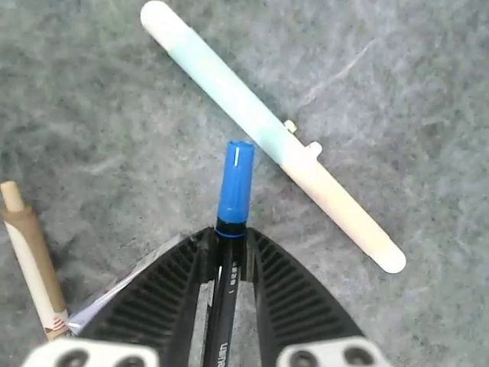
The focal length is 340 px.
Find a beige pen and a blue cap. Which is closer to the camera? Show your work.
Beige pen: pixel (27, 253), depth: about 14.8 cm
Blue cap: pixel (234, 184), depth: about 12.0 cm
Comparison: 12.0 < 14.8
Closer to the camera: blue cap
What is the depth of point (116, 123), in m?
0.14
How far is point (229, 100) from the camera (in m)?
0.13
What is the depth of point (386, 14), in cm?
13.2
